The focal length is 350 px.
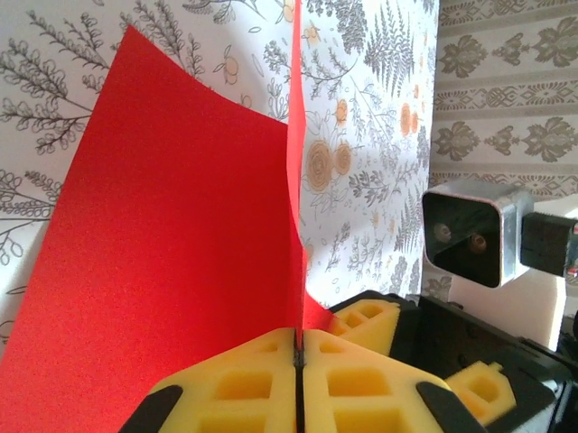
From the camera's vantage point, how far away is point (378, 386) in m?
0.07

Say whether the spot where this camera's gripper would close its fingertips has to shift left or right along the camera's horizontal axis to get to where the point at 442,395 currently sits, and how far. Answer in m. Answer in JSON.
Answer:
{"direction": "right", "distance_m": 0.023}

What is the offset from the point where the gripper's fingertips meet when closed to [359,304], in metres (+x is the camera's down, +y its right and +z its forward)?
(0.010, 0.032, 0.084)

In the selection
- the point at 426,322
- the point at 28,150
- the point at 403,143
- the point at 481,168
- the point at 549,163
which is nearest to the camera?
the point at 28,150

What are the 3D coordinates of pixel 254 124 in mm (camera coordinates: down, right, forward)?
(-49, -20, 187)

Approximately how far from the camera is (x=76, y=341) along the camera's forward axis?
128 mm

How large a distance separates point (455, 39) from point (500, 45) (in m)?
0.07

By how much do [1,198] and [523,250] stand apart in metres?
0.18

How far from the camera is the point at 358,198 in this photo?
1.102ft

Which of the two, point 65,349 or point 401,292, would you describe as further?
point 401,292

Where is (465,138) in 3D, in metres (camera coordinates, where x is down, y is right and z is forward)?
(-0.134, 0.294, 0.593)

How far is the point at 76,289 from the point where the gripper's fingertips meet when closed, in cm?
8.7

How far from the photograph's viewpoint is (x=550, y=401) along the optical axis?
0.374 ft

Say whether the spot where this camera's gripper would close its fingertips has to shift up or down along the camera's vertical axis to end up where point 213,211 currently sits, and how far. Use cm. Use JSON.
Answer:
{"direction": "up", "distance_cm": 3.7}

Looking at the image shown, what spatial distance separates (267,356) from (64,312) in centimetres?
9.1

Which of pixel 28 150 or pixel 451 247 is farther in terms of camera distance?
pixel 451 247

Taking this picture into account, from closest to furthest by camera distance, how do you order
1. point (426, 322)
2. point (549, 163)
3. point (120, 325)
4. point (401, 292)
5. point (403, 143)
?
1. point (120, 325)
2. point (426, 322)
3. point (403, 143)
4. point (401, 292)
5. point (549, 163)

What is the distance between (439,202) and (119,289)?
13.9 centimetres

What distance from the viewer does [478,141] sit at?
0.58 meters

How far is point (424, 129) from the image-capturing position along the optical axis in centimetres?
50.8

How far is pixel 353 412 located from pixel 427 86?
0.53m

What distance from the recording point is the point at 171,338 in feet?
0.53

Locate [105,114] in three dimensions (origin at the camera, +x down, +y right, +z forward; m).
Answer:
(-0.039, -0.070, 0.131)

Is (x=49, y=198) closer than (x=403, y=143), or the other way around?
(x=49, y=198)

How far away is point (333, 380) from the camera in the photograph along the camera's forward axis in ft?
0.23

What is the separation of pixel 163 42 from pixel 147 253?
8.9cm

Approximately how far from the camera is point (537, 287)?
0.461 ft
